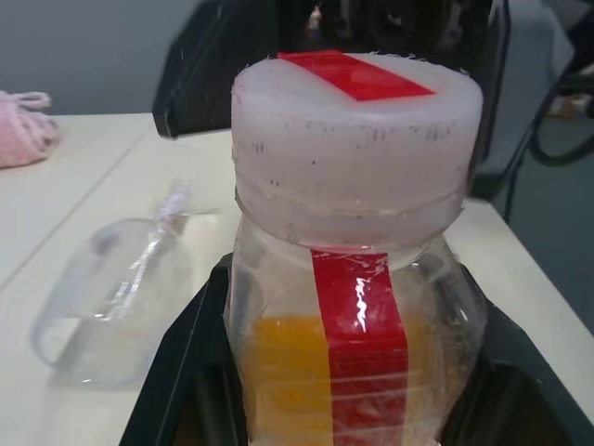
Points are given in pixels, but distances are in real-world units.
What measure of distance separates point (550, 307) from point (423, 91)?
25.4cm

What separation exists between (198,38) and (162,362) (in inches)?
2.37

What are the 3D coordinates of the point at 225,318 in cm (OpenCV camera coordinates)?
(-1.3, 1.7, 6.6)

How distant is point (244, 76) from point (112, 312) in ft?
0.589

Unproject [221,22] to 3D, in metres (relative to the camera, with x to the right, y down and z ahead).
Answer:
(-0.016, -0.041, 0.072)

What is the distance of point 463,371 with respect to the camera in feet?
0.199

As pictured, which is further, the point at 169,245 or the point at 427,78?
the point at 169,245

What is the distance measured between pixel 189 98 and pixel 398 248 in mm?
48

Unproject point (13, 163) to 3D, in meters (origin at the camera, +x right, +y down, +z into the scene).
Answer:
(-0.337, -0.074, 0.424)

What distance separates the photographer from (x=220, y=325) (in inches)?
2.57

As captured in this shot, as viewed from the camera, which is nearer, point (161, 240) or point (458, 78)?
point (458, 78)

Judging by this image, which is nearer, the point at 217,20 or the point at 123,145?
the point at 217,20

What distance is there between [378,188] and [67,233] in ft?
1.144

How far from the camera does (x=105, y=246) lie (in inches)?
8.21

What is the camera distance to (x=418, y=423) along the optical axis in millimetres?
63

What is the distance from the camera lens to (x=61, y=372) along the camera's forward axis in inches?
8.23

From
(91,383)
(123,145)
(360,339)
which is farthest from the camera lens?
(123,145)

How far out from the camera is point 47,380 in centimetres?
20.5

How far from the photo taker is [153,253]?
8.63 inches

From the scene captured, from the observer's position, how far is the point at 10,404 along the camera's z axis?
195mm

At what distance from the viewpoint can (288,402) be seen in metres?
0.060

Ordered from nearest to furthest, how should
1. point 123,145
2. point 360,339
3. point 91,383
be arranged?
1. point 360,339
2. point 91,383
3. point 123,145

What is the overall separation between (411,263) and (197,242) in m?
0.266
